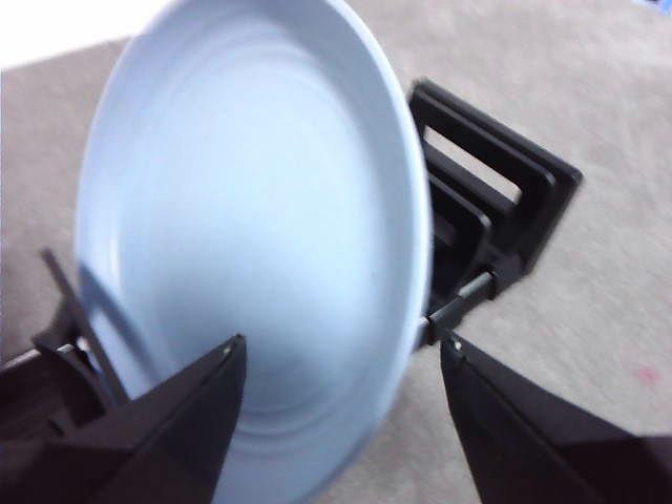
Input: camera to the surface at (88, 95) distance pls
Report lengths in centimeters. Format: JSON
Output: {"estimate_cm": 41.1}
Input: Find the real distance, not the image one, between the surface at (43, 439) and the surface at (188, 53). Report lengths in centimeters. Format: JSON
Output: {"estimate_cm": 17.9}
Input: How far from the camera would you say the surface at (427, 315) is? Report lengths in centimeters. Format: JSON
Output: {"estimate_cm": 24.6}
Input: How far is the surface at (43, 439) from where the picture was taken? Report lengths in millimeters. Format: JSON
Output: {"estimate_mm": 213}
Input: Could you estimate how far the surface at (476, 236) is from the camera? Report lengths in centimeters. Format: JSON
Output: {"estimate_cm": 22.6}
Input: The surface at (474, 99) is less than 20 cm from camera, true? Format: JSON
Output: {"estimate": false}
